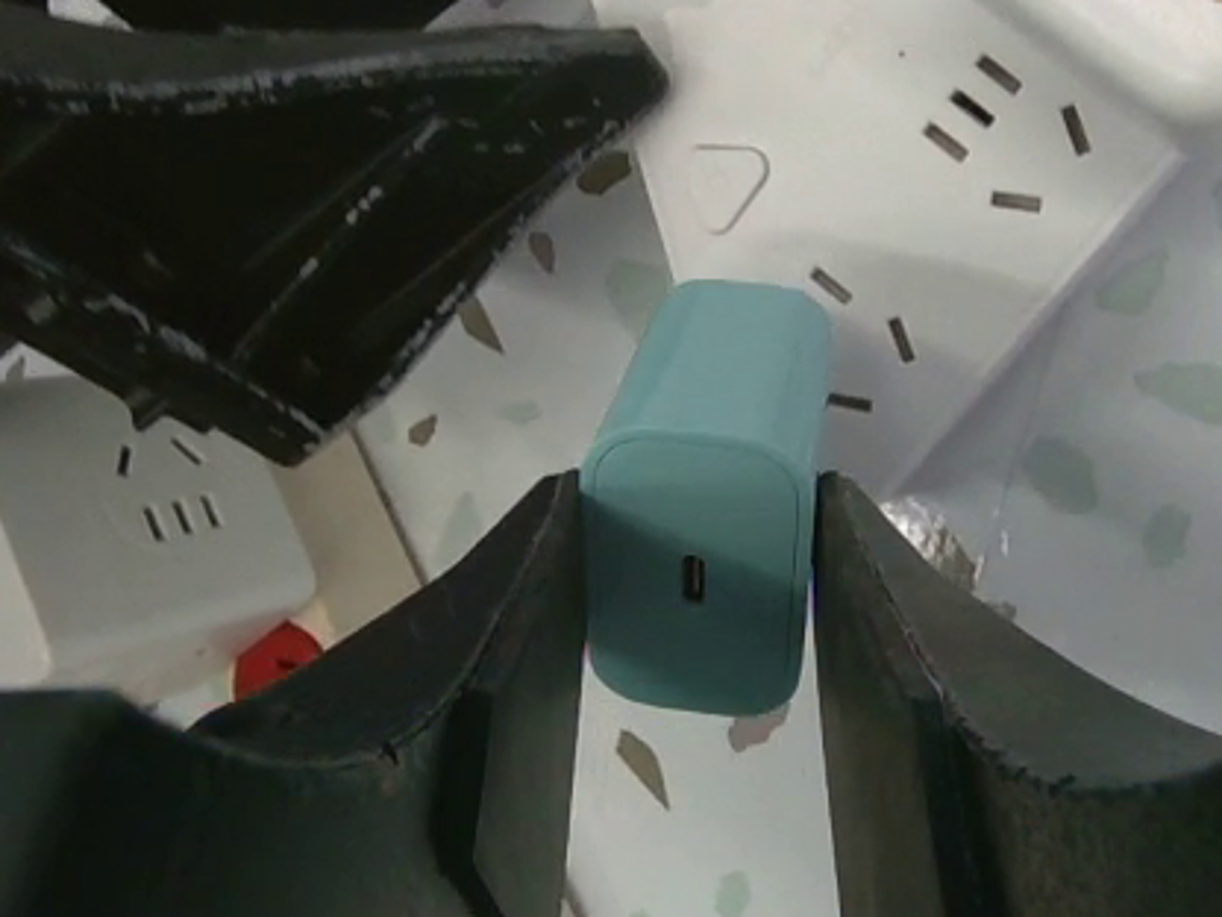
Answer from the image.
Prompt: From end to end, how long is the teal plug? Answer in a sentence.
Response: My estimate is 56 millimetres.

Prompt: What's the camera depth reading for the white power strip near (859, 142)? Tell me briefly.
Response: Around 183 millimetres.

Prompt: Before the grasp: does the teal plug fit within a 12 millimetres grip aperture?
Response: No

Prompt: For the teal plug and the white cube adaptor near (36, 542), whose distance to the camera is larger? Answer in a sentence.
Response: The white cube adaptor sits farther back.

